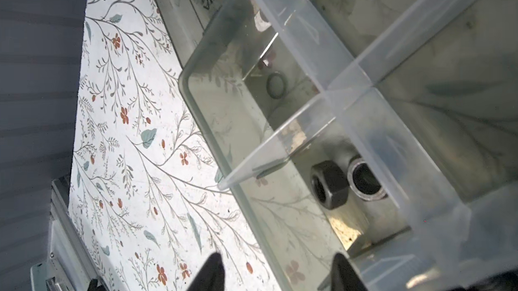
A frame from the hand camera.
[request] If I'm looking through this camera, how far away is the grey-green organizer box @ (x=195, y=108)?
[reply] Seen from the camera, the grey-green organizer box @ (x=195, y=108) lies at a depth of 15.6 cm.
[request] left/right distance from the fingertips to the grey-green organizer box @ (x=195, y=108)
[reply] The off-center distance of the grey-green organizer box @ (x=195, y=108) from the gripper centerline is 4.4 cm left.
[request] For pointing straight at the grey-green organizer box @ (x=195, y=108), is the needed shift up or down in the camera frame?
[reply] The gripper, to aim squarely at the grey-green organizer box @ (x=195, y=108), must move in the image up.
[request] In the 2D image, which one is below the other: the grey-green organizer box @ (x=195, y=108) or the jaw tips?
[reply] In the 2D image, the jaw tips are below the grey-green organizer box @ (x=195, y=108).
